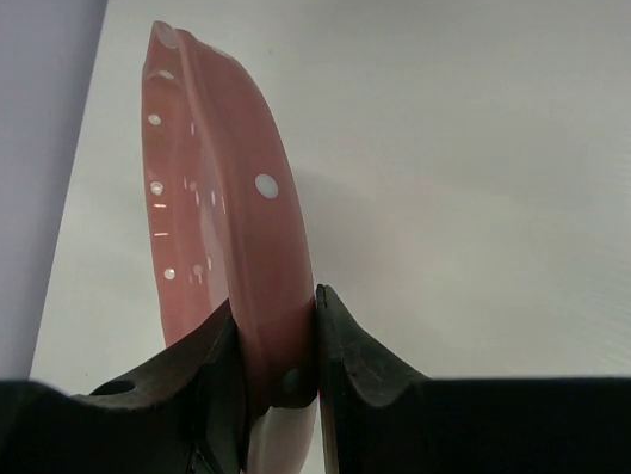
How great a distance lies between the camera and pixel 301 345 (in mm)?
124

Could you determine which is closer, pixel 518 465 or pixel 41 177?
pixel 518 465

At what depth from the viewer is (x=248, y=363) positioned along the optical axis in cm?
11.6

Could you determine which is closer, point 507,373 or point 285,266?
point 285,266

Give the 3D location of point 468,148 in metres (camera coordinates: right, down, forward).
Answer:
(0.094, -0.054, 0.293)

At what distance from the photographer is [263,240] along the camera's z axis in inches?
4.72

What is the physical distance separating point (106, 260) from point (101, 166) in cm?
10.1

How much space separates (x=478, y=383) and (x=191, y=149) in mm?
209

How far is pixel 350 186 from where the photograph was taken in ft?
1.101

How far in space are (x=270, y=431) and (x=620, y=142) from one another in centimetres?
23.8

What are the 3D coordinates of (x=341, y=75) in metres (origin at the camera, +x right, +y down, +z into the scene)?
(0.019, -0.118, 0.345)

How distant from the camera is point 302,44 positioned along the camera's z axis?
1.198ft

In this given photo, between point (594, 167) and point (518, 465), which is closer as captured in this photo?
point (518, 465)

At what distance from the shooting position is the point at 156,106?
21.7cm

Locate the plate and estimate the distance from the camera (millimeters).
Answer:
[230,234], 117 millimeters

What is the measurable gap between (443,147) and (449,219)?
0.046 metres

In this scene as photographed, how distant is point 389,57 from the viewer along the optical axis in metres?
0.325

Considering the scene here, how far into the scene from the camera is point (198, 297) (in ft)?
0.790
